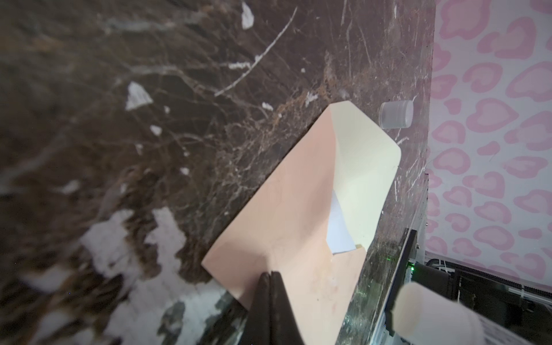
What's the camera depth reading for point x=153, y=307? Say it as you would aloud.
Sixty-two millimetres.

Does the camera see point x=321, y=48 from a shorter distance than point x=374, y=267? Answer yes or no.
Yes.

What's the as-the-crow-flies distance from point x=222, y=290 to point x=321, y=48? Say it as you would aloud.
One hundred thirty millimetres.

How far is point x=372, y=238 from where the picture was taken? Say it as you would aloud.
Two hundred eleven millimetres.

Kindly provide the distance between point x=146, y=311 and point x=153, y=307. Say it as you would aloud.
Two millimetres.

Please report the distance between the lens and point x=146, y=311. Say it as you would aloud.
Sixty-one millimetres.

